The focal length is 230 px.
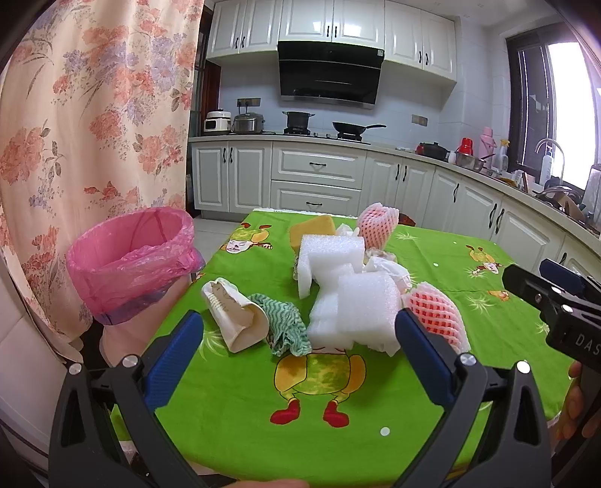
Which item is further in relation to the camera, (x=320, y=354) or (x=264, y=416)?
(x=320, y=354)

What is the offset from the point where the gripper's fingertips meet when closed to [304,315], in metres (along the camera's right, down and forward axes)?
(0.008, 0.056, 0.170)

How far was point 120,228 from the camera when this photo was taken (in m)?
0.38

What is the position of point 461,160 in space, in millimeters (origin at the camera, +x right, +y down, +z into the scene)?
(1029, -551, 1137)

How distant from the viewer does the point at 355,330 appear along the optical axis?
8.15 inches

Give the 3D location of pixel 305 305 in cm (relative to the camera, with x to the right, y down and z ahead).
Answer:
(0.9, 8.1, 31.8)

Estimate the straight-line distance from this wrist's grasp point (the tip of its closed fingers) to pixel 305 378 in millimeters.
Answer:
136

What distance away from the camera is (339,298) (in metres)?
0.22

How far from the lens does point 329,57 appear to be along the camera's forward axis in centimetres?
148.1

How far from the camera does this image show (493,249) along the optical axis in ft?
1.75

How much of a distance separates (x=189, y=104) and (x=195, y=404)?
0.82m

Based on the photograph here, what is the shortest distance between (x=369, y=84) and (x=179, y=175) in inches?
72.97

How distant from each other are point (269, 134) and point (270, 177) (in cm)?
35.4

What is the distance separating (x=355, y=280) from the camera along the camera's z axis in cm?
22.9

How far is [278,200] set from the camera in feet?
6.24

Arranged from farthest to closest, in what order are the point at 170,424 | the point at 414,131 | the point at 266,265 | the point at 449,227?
1. the point at 414,131
2. the point at 449,227
3. the point at 266,265
4. the point at 170,424

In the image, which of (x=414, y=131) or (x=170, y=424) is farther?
(x=414, y=131)

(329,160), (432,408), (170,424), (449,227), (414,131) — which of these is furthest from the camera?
(414,131)

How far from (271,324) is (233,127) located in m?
2.08

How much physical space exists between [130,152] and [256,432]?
1.979ft

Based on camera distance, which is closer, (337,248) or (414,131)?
(337,248)

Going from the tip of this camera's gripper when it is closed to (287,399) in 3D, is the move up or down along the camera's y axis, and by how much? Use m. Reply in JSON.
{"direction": "down", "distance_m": 0.116}

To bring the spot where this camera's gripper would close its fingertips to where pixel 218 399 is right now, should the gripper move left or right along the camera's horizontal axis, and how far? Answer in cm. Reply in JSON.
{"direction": "left", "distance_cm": 8.0}

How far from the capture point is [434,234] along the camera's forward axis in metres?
0.58

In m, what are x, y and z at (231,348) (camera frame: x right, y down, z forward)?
(-0.077, 0.115, 0.238)

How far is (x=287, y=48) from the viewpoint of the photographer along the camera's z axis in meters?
1.45

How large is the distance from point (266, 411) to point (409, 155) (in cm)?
184.5
